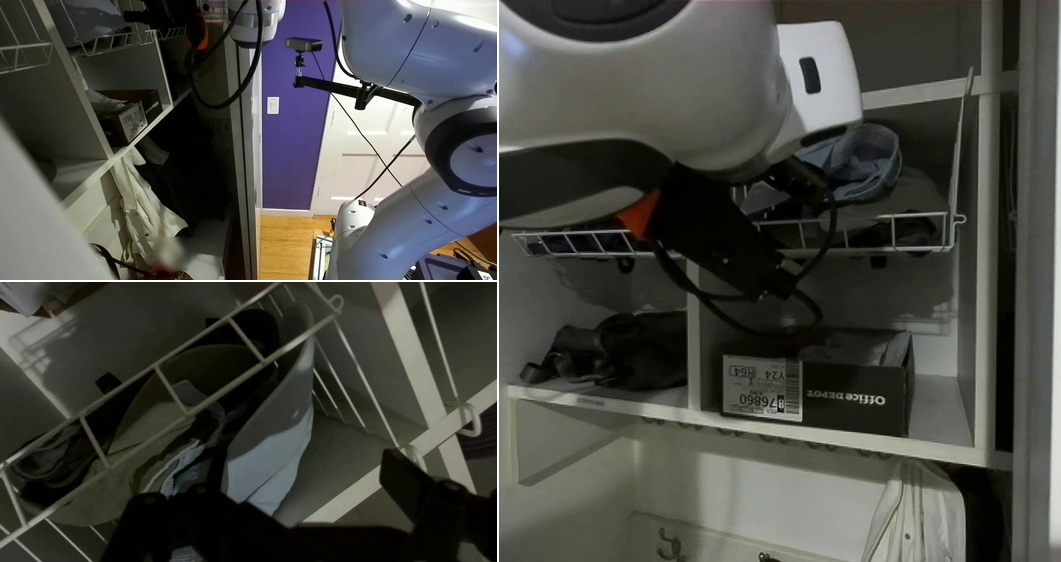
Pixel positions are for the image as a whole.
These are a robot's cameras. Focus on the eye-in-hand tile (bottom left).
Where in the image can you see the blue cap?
(267, 469)

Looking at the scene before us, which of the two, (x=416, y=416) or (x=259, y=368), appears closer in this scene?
(x=259, y=368)

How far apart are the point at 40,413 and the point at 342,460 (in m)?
0.398

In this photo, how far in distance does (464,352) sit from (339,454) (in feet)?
0.553

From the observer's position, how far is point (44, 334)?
0.408m

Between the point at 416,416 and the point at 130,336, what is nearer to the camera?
the point at 416,416

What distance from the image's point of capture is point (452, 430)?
23.0cm

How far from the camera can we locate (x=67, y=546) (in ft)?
0.887

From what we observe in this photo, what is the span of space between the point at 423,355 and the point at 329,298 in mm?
86

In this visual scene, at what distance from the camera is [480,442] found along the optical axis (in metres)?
0.249

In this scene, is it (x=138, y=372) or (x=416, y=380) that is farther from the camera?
(x=138, y=372)

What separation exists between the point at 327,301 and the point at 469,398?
0.508 feet

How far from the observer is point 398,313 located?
0.196 metres

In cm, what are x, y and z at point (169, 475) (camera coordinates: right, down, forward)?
(-6.5, 4.2, 23.1)

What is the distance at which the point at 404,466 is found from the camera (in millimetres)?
137

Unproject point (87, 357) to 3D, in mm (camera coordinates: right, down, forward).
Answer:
(-244, -100, 428)

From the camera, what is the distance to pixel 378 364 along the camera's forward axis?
0.764 ft

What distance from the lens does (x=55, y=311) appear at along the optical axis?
39.6cm
